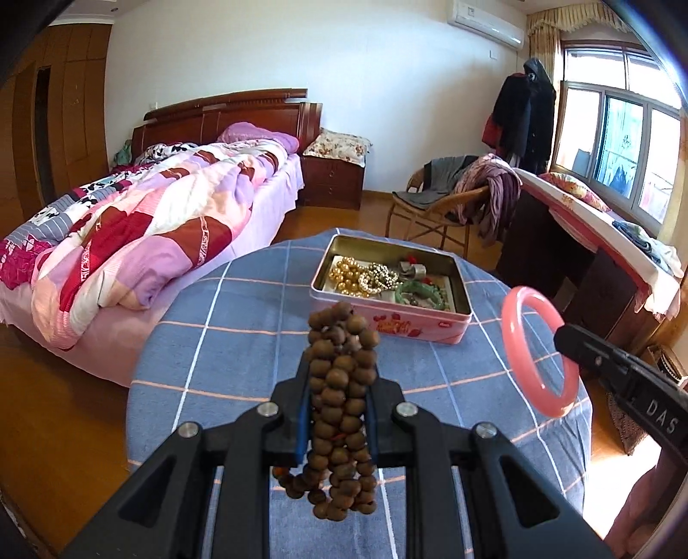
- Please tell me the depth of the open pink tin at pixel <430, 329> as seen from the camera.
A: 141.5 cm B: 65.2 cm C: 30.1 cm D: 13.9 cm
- C
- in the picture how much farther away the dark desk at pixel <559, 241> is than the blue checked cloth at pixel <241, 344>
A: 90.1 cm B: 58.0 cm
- A
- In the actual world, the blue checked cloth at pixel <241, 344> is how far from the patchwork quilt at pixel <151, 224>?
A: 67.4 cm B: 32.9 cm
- A
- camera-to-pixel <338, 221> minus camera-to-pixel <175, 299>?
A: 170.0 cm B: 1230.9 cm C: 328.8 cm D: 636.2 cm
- A
